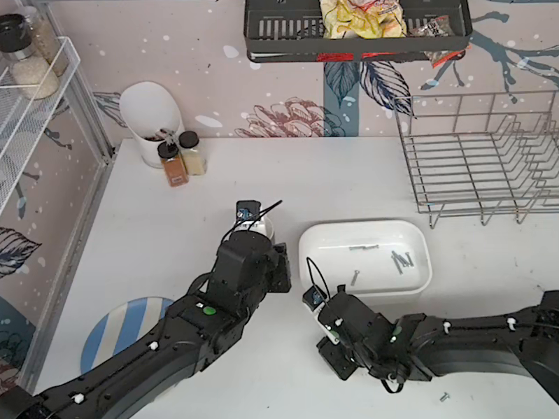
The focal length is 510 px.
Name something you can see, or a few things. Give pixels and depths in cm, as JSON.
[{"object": "white utensil holder", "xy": [150, 109], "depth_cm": 113.9}, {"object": "metal dish rack", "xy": [521, 155], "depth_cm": 112.6}, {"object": "orange spice bottle", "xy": [175, 166], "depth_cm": 112.3}, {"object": "yellow spice bottle", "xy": [189, 138], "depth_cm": 112.5}]
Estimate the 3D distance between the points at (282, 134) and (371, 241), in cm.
38.8
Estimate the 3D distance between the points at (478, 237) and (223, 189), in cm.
57.0
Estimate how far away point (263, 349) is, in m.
0.902
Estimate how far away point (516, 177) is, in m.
1.123
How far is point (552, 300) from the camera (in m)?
0.531
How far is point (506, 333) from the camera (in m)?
0.541
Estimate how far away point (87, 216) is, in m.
1.181
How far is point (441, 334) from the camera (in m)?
0.620
